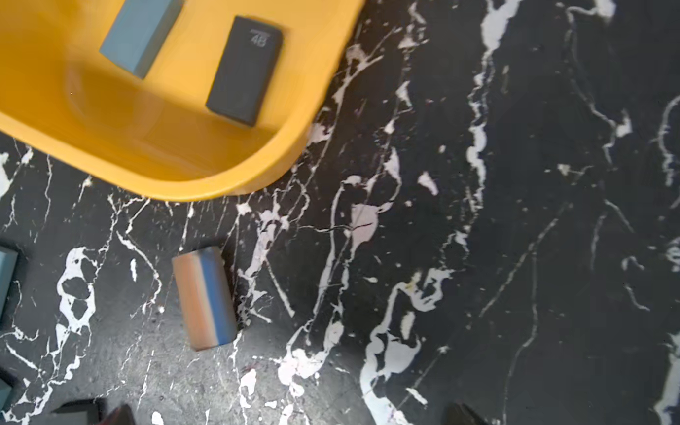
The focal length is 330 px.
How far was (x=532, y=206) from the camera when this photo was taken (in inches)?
6.61

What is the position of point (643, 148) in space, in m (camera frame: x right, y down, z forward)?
(0.133, -0.026, 0.171)

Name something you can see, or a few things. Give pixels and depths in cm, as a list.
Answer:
- striped eraser (205, 298): 14.8 cm

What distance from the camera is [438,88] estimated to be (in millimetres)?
172

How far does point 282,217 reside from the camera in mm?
166

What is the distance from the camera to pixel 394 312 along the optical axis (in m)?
0.16

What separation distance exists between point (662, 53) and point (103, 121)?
0.874 ft

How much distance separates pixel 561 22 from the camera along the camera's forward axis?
0.18 metres

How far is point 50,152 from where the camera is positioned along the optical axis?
10.1cm

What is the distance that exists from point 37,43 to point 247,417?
20.0cm

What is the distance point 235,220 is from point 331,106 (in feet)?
0.24

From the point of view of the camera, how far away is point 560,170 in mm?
170

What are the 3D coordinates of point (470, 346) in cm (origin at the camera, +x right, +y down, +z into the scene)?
(5.9, 5.8, 16.2)

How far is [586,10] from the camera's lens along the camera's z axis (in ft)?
0.58

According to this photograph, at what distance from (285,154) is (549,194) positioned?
12.9 cm
